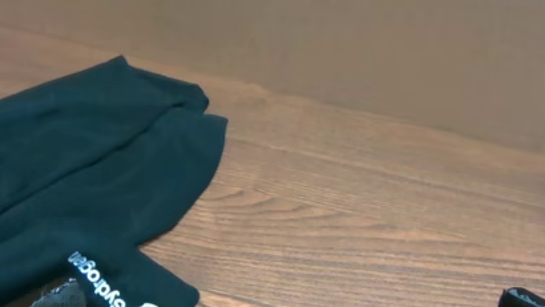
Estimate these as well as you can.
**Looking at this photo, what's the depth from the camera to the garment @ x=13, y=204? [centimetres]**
31.2 centimetres

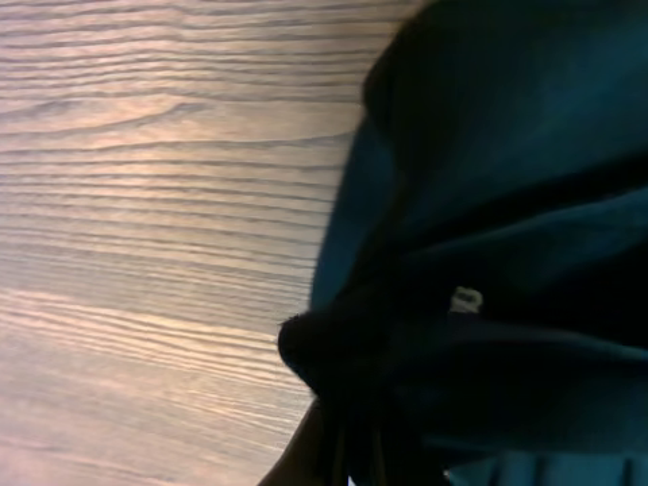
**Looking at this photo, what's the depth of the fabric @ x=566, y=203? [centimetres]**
15.4 centimetres

